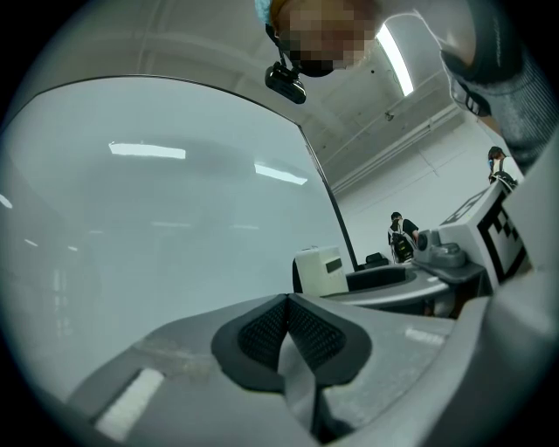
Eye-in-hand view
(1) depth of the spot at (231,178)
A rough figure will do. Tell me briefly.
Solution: The camera is 19 cm from the spot at (231,178).
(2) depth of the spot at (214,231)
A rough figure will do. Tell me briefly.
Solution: The camera is 15 cm from the spot at (214,231).
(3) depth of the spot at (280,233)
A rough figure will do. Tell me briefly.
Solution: The camera is 20 cm from the spot at (280,233).
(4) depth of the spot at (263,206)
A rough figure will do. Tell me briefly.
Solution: The camera is 20 cm from the spot at (263,206).
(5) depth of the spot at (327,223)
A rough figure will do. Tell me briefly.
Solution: The camera is 29 cm from the spot at (327,223).
